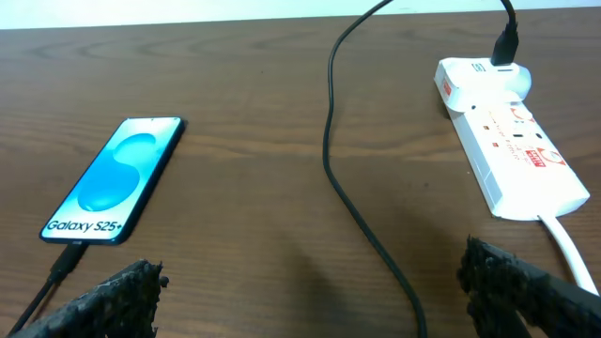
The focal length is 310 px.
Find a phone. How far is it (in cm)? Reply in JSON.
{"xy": [95, 217], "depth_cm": 25.5}
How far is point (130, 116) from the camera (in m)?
0.37
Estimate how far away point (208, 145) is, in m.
0.32
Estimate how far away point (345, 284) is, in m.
0.21
